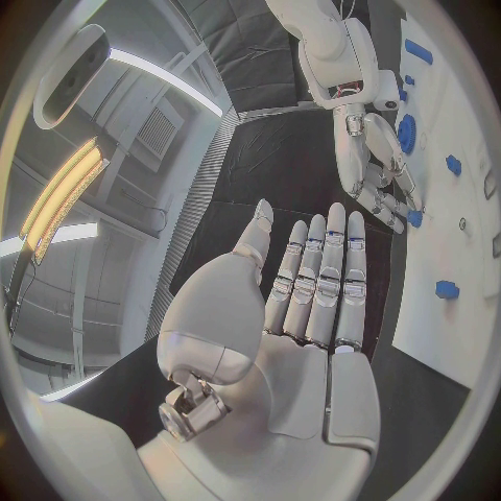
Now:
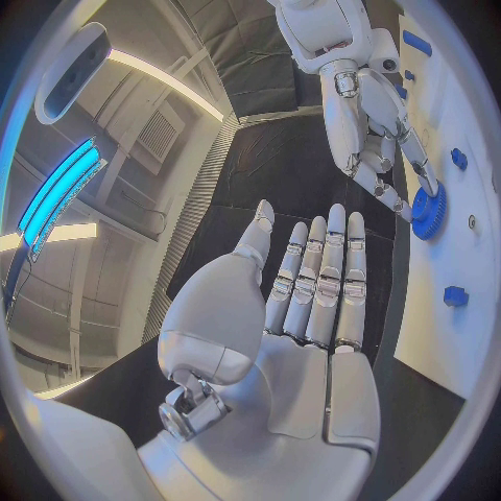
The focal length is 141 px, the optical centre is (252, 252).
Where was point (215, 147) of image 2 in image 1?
[215, 143]
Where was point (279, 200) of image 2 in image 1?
[279, 198]
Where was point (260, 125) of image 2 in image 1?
[260, 120]
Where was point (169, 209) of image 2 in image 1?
[170, 206]
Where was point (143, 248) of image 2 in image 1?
[144, 246]
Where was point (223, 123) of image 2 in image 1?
[223, 119]
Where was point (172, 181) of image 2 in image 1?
[172, 177]
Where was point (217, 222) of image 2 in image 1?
[218, 218]
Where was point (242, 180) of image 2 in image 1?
[243, 175]
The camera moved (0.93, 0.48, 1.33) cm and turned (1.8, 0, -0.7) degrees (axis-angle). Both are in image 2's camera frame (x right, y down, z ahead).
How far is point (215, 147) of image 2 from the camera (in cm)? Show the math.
Match in image 1: (215, 143)
Lens distortion: too large to triangulate
Depth: about 139.0 cm
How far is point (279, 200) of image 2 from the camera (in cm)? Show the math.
Match in image 1: (279, 198)
Lens distortion: too large to triangulate
Depth: about 80.5 cm
